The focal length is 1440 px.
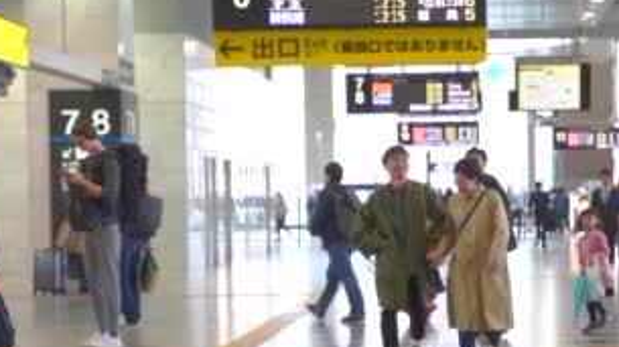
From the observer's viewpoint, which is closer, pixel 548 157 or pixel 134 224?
pixel 134 224

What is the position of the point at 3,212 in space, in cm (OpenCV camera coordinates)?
(-484, 62, 2321)

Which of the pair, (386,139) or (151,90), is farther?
(386,139)

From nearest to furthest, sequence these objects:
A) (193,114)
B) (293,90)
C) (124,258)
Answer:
1. (124,258)
2. (193,114)
3. (293,90)

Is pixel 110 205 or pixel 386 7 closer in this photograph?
pixel 110 205

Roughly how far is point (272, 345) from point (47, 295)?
7.97m

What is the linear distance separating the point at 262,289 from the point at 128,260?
18.4 feet

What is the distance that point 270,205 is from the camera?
40.0 m

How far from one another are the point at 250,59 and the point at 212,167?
13.1 meters

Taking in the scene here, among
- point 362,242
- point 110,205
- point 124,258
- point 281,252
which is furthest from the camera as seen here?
point 281,252

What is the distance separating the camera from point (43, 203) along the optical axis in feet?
69.0

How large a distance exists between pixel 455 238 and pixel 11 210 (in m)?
14.6

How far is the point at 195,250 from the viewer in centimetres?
2527

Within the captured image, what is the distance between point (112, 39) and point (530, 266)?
9380 mm

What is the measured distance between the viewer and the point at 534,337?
1241cm

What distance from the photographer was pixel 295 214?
4978cm

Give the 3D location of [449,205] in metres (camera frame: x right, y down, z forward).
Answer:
(0.97, 0.22, 9.96)

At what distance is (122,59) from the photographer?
66.9 ft

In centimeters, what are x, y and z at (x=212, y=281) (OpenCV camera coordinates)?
(-150, 166, 2230)

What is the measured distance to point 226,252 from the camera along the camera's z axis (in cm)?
2958

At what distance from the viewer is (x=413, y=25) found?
1467 cm

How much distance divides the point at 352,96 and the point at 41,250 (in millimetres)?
7207

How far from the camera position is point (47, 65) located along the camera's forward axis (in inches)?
697
